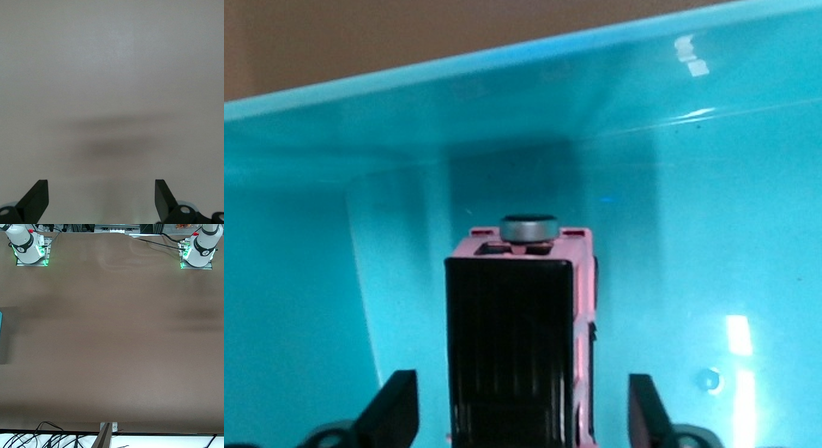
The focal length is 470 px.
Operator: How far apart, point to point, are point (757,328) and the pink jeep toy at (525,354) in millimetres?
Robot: approximately 107 mm
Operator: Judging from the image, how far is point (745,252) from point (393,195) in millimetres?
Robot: approximately 156 mm
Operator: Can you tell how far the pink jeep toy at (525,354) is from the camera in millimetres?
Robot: approximately 144 mm
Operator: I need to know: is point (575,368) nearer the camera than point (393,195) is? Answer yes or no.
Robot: yes
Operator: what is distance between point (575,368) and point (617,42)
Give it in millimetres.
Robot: approximately 96 mm
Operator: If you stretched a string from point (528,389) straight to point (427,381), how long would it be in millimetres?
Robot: approximately 92 mm
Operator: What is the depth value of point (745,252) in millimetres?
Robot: approximately 185 mm
